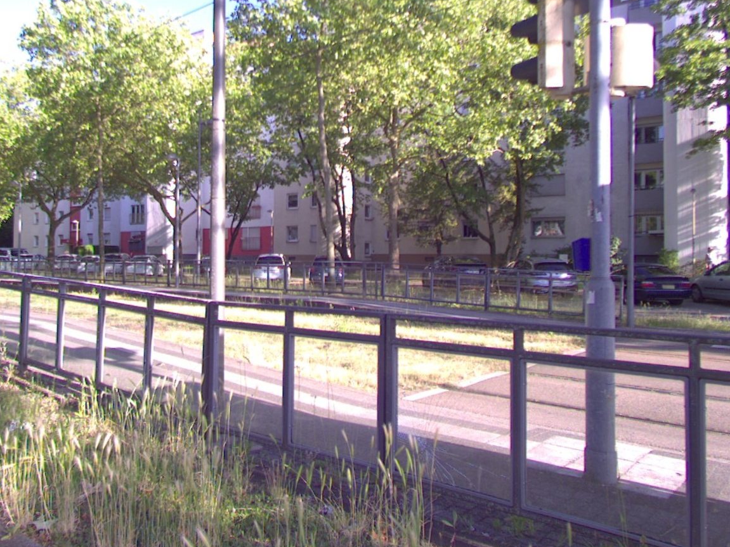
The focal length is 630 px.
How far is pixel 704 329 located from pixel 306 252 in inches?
1662

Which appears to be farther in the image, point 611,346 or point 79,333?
point 611,346

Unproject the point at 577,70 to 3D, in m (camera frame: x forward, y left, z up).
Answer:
(3.98, -1.27, 1.21)

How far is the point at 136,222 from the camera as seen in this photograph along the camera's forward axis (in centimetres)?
6408

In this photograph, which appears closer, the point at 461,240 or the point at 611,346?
the point at 611,346

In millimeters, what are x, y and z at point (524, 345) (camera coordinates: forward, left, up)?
(10030, -2353, -1036)

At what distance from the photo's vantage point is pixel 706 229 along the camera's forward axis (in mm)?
35682

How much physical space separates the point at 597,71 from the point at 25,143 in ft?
116

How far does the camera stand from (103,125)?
2554 centimetres

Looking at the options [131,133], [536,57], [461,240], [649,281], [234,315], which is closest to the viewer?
[536,57]

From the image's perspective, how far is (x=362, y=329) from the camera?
11816 mm

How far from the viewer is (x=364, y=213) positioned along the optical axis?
49223mm

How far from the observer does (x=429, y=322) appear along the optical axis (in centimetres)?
1306

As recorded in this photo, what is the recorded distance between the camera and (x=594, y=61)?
4151 millimetres

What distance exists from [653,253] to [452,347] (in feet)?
115

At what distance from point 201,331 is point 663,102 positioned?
33738mm

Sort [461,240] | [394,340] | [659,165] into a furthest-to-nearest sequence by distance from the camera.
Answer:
[461,240]
[659,165]
[394,340]

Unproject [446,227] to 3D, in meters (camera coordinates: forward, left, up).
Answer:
(41.74, -5.12, 2.93)

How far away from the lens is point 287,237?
2144 inches

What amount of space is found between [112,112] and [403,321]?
21.2 m

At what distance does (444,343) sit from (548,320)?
4.58 metres

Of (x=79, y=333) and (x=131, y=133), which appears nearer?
(x=79, y=333)

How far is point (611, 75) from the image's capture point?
387cm
